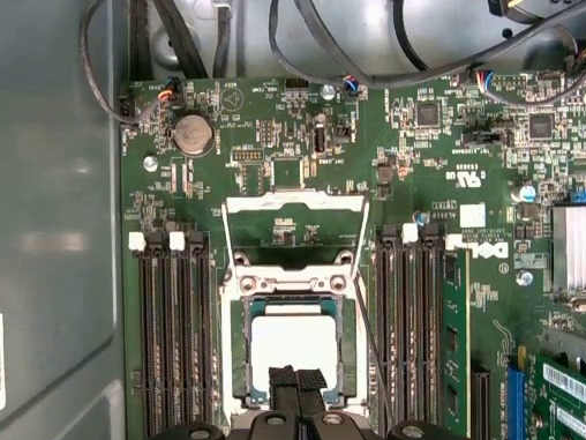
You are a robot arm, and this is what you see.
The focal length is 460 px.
Q: How far away does the cpu cover at pixel 297,203 sit from the point where this was shot? Roughly is fine.
A: about 24 centimetres
Q: How far away does point 257,332 sit from the point where this was shot? Roughly is fine.
A: about 23 centimetres
Q: How far away does the motherboard at pixel 279,147 sit from the point where this was shot? Roughly is fine.
A: about 24 centimetres
Q: How far away does point 114,382 sit from the point where this was shot? Roughly is fine.
A: about 23 centimetres
Q: How far away does point 74,307 sit from the point where this was shot? Roughly is fine.
A: about 19 centimetres
Q: How far away does point 399,134 sit from the point where this was shot? Roughly is fine.
A: about 24 centimetres
Q: Looking at this photo, what's the depth of point 458,176? Roughly is fine.
A: about 24 centimetres
